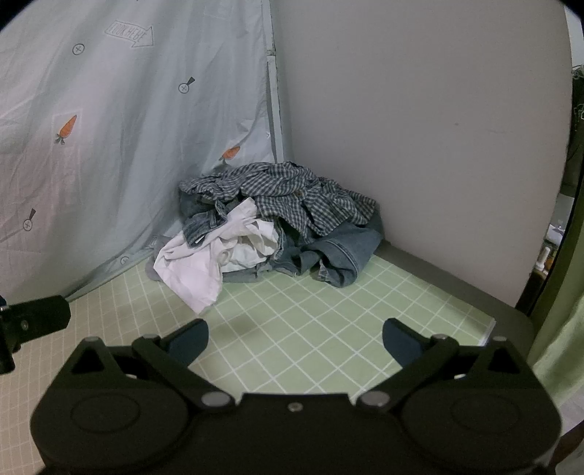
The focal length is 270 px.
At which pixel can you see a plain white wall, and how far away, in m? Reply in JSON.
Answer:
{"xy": [419, 146], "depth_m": 0.429}

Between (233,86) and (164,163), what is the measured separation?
26.3 centimetres

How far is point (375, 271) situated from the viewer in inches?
20.05

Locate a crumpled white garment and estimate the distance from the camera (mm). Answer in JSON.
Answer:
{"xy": [215, 255], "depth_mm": 488}

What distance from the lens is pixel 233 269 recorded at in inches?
20.24

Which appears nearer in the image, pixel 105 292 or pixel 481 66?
pixel 481 66

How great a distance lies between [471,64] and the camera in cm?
27.7

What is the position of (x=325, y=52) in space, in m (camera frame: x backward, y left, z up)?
(-0.494, -0.066, 0.440)

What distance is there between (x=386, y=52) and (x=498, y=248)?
0.405m

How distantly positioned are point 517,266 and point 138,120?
80.6cm

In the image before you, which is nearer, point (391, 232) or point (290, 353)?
point (290, 353)

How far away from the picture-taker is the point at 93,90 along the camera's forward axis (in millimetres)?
379

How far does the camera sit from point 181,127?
0.568 m

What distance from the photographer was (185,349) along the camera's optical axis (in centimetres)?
10.2

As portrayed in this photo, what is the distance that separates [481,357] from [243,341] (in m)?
0.384

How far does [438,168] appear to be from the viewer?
0.416 meters

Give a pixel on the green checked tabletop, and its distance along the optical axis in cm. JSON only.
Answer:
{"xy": [292, 321], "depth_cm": 42.7}

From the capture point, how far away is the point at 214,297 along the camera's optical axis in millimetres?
474

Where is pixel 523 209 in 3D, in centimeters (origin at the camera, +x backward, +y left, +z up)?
(-30.5, -35.1, 5.9)

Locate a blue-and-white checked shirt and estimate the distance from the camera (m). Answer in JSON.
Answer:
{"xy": [292, 197], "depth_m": 0.535}

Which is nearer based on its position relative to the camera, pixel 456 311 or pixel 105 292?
pixel 456 311
